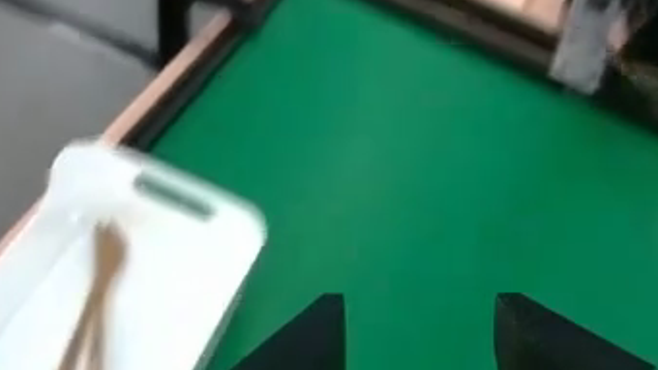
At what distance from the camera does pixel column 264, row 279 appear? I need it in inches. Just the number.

18.2

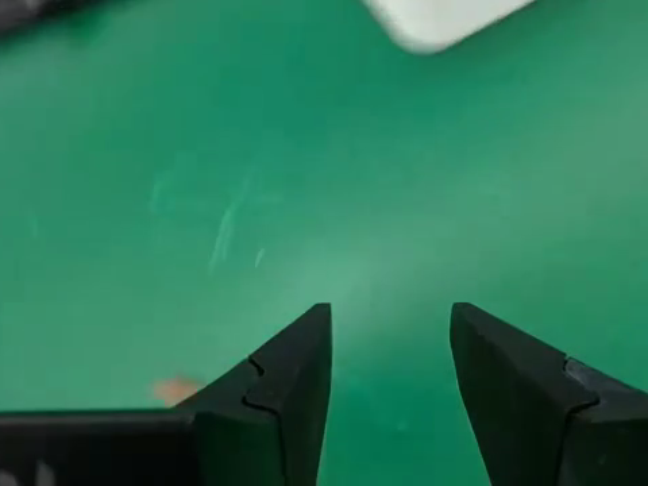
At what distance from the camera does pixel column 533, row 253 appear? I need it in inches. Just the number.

9.0

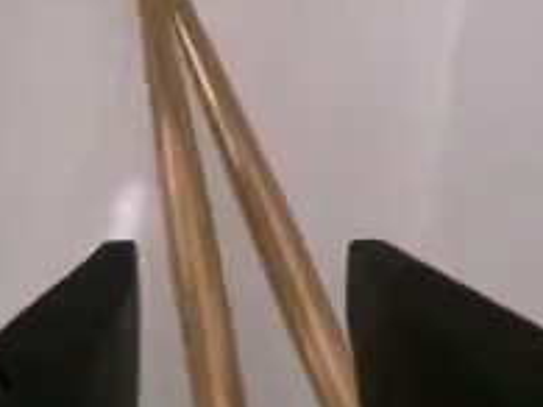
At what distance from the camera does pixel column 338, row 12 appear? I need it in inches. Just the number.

8.3

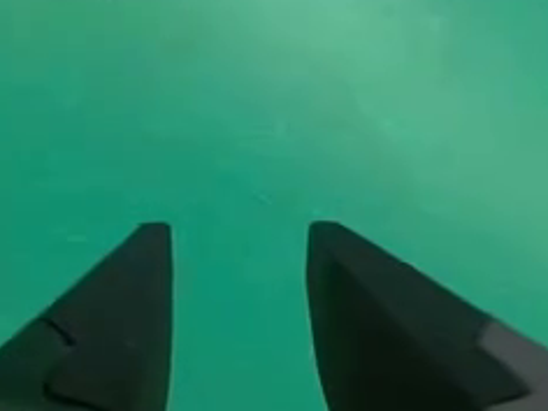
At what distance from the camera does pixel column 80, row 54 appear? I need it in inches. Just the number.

10.8

